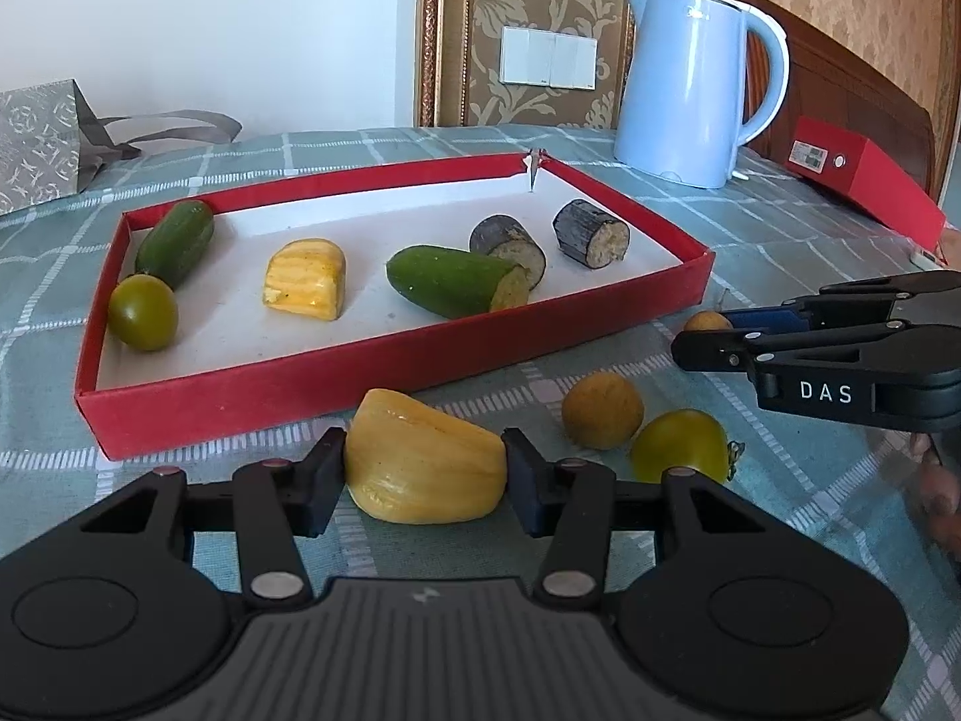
- Suppose the photo fades out column by column, beginning on the left. Is the red box at pixel (833, 157) gone before the middle of the picture?
[A] yes [B] no
- [B] no
- Should someone behind the camera, looking the same way, grab the red box at pixel (833, 157) with their left or right hand if they want to reach across their body?
[A] left [B] right
- [A] left
- If an object at the centre and the grey floral-print bag at pixel (47, 139) were listed from left to right, would the grey floral-print bag at pixel (47, 139) be listed before or after the centre object?
[A] before [B] after
- [A] before
